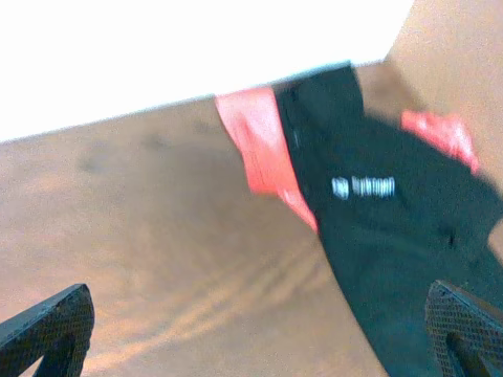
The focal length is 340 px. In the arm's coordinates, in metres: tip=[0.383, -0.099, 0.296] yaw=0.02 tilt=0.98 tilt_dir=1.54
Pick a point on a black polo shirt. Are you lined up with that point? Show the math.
Black polo shirt: at (409, 214)
Going straight down, the gripper lands at: (231, 372)
Gap right in the picture ≈ 0.225 m
Gap up in the picture ≈ 0.187 m
Picture right, in the arm's axes = (cos(yaw), sin(yaw)) = (cos(0.02), sin(0.02)) = (1.000, 0.020)
Picture up, in the arm's axes = (-sin(yaw), cos(yaw)) = (-0.020, 1.000)
Move = gap right × picture right + gap up × picture up = 0.225 × (1.000, 0.020) + 0.187 × (-0.020, 1.000) = (0.221, 0.192) m
Target = tip + move = (0.383, -0.099) + (0.221, 0.192) = (0.604, 0.093) m
Distance to move = √(0.221² + 0.192²) = 0.293 m
Lined up (within 0.02 m)? 0.293 ≥ 0.02, so no
